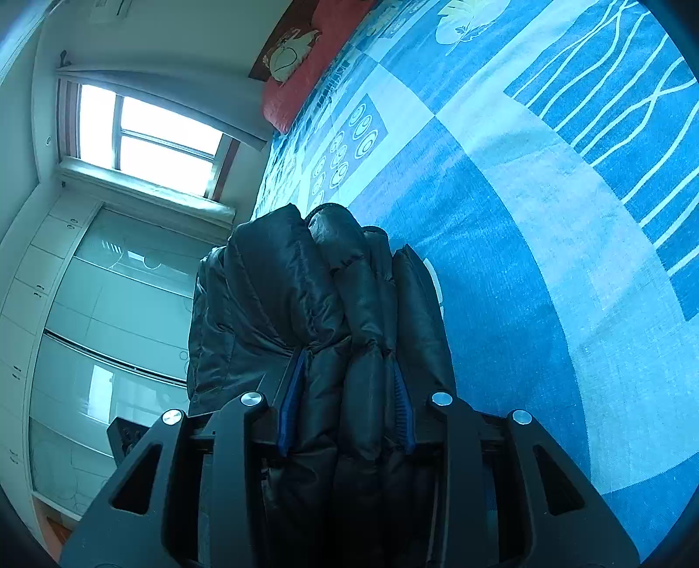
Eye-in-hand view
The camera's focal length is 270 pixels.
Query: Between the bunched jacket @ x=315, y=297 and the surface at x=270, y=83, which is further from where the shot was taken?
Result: the surface at x=270, y=83
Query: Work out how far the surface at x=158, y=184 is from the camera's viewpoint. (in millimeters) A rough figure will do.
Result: roughly 1776mm
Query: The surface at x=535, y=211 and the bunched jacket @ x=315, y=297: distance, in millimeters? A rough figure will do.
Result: roughly 93mm
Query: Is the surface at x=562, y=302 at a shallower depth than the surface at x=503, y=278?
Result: yes
